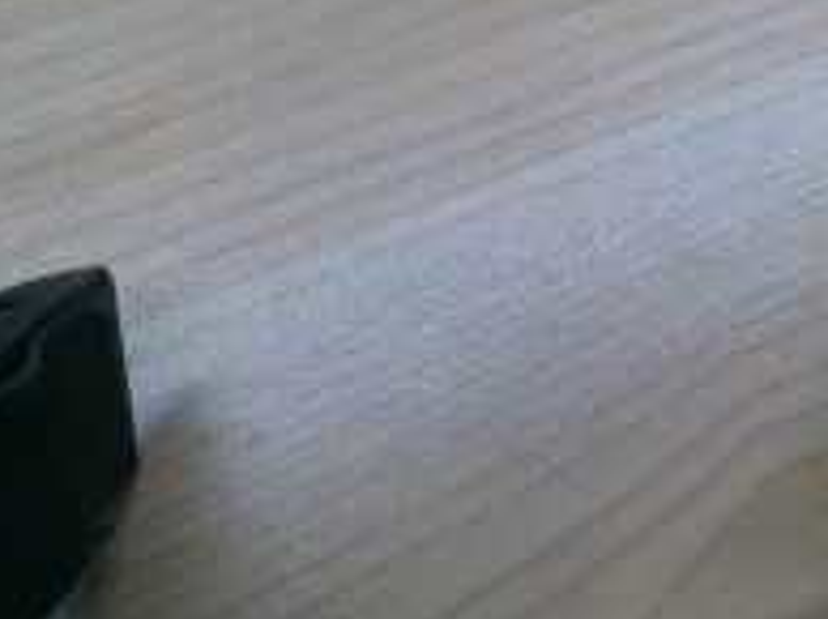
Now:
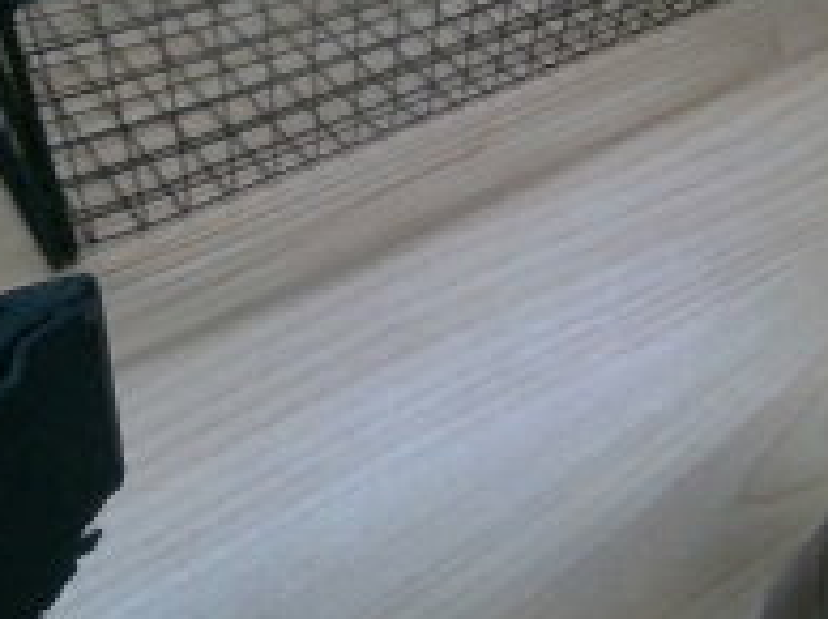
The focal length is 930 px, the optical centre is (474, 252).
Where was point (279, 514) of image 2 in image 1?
[706, 105]
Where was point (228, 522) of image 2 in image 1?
[622, 106]
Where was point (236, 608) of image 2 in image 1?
[641, 236]
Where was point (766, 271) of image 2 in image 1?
out of view
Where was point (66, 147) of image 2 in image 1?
out of view
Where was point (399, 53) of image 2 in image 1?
out of view
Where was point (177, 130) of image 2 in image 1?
out of view
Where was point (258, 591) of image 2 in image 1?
[675, 215]
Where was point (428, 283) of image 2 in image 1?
out of view
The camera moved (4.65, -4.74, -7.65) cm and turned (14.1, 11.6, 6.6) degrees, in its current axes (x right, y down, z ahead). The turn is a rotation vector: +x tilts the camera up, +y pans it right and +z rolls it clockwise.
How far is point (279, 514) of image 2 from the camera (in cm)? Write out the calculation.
Same point in image 1: (706, 105)
Lens distortion: small
Corrected for the turn = (706, 105) rotated by (-14.1, -11.6, -6.6) degrees = (507, 322)
Parallax in x = 507 - 279 = 228 px
Pixels from centre = 507 - 474 = 33 px
Depth = (focal length · move right - pixels from centre · move ahead) / parallax = (930 · 4.65 - 33 · (-7.65)) / 228 = (4324.5 - (-252.45)) / 228 = 4576.95 / 228 = 20.1 cm
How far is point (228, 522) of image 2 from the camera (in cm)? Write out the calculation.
Same point in image 1: (622, 106)
Lens distortion: small
Corrected for the turn = (622, 106) rotated by (-14.1, -11.6, -6.6) degrees = (427, 332)
Parallax in x = 427 - 228 = 199 px
Pixels from centre = 427 - 474 = -47 px
Depth = (focal length · move right - pixels from centre · move ahead) / parallax = (930 · 4.65 - (-47) · (-7.65)) / 199 = (4324.5 - 359.55) / 199 = 3964.95 / 199 = 19.9 cm
